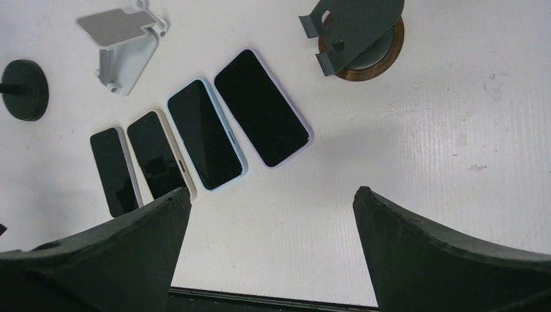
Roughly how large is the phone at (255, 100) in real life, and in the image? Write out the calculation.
Real span ≈ 14.7 cm
Endpoints: (230, 62), (291, 154)
Span in pixels = sqrt((291 - 230)^2 + (154 - 62)^2) = 110 px
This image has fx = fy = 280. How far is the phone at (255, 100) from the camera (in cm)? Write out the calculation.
Distance = focal length * real span / span in pixels = 280 * 14.7 / 110 = 37.4 cm
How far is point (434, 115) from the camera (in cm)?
30.3
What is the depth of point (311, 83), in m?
0.345
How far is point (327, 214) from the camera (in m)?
0.354
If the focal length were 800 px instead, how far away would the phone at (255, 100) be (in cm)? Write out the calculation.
Distance = focal length * real span / span in pixels = 800 * 14.7 / 110 = 106.9 cm
